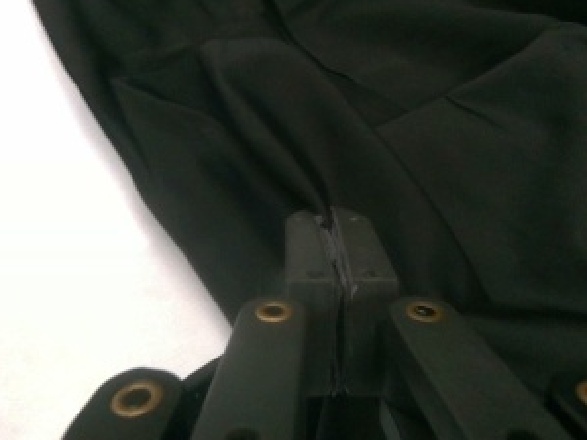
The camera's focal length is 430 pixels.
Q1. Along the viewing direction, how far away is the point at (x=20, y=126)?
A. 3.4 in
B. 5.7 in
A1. B

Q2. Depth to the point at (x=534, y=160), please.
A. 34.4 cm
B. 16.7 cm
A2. B

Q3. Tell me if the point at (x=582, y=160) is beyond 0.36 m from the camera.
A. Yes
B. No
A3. B

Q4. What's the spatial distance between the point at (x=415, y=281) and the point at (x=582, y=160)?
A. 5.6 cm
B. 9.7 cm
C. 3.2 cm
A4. B

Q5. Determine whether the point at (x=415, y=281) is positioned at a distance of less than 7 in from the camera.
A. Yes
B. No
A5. A

